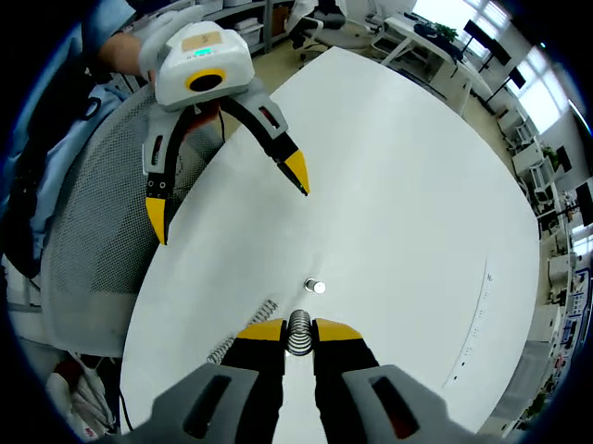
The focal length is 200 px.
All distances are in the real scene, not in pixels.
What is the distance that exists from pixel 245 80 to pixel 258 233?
185 mm

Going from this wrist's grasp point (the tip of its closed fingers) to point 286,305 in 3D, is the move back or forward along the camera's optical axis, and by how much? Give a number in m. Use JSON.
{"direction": "forward", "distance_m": 0.111}

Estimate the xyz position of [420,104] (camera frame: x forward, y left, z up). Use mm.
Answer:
(373, -322, 334)

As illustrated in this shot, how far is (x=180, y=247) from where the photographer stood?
0.781 feet

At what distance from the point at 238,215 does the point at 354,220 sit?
0.162 m

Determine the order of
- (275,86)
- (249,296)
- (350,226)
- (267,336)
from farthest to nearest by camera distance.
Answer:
(275,86) → (350,226) → (249,296) → (267,336)

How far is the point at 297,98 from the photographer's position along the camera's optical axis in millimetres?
322

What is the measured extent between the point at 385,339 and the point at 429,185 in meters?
0.282

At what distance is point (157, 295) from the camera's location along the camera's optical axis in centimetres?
21.8

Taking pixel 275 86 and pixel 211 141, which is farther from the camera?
pixel 275 86

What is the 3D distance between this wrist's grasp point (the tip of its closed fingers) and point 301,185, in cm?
13.1

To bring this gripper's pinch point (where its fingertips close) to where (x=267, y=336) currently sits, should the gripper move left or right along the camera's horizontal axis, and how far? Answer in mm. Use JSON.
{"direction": "left", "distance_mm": 20}

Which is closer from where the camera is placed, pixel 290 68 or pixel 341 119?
pixel 341 119

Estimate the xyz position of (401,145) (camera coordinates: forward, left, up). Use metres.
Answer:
(0.320, -0.197, 0.163)

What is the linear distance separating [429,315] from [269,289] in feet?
0.858

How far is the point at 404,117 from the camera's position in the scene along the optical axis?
345mm

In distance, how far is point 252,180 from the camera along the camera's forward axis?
0.271 meters

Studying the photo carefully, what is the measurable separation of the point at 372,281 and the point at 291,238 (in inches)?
5.08

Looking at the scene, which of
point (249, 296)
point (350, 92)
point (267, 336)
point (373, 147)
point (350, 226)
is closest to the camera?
point (267, 336)

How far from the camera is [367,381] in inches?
1.90

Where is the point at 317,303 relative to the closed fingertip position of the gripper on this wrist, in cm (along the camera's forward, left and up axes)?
(11.5, -1.8, -3.5)

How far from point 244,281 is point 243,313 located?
0.042 metres

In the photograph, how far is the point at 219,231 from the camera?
24.9 cm

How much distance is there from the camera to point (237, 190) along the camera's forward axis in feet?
0.872

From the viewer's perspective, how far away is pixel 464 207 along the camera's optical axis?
0.308 metres

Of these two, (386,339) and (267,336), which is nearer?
(267,336)

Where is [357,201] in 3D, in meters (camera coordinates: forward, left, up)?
(0.280, -0.084, 0.042)
